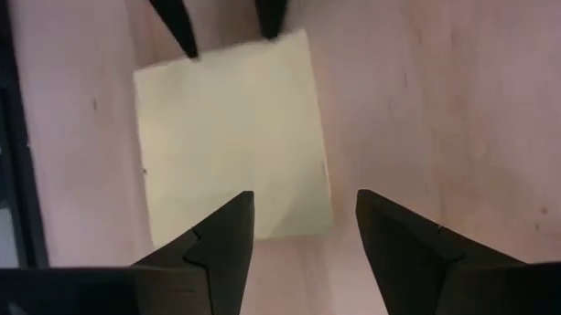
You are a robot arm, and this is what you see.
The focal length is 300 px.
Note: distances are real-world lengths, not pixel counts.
1. What's the length of the vector from pixel <417, 128> to pixel <124, 82>?
5.0 inches
2. Less than 2 inches from the camera: is that where pixel <307, 106> is? Answer yes or no.
No
3. Find the depth of pixel <417, 128>.
4.3 inches
4. I'm trying to figure out if pixel <109, 64> or pixel <294, 38> is closer to the camera. Which?
Pixel <294, 38>
5. What distance is pixel <124, 82> from the camera at?
5.4 inches
6. How far from the camera would you say pixel <288, 238> is?
4.8 inches
7. Guess how far pixel <227, 169> is from the lens.
4.7 inches
